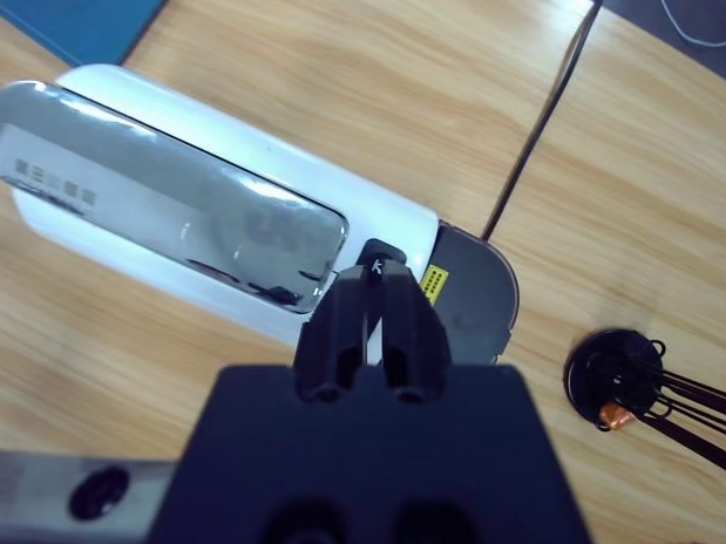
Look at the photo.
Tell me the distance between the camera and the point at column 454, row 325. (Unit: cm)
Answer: Roughly 20.9 centimetres
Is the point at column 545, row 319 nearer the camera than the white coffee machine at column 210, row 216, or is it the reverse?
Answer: The white coffee machine at column 210, row 216
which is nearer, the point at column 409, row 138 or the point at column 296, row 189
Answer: The point at column 296, row 189
